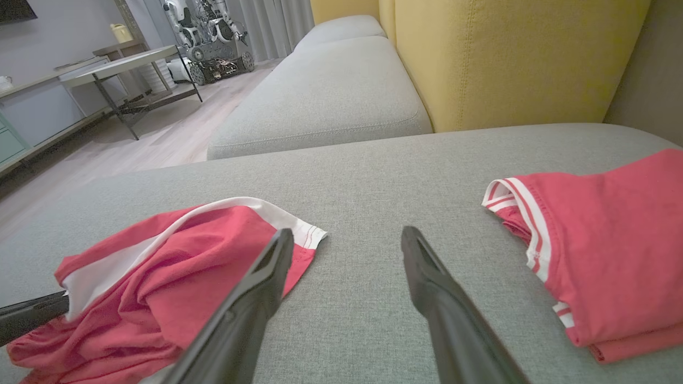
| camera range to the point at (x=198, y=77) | 305.7 cm. |
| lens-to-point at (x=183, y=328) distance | 17.2 cm. |
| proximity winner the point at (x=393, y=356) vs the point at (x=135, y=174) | The point at (x=393, y=356). |
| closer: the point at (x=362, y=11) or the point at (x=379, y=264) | The point at (x=379, y=264). |
